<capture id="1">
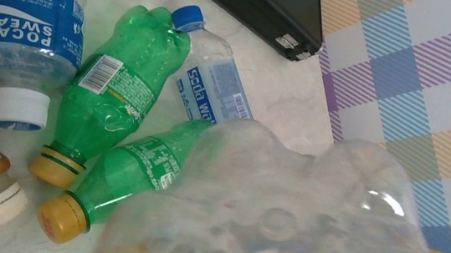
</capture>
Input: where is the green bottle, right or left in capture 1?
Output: left
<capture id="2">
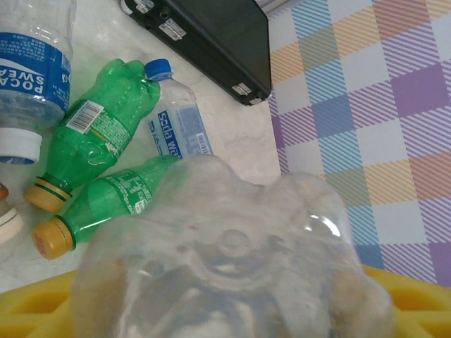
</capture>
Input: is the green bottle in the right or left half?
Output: left
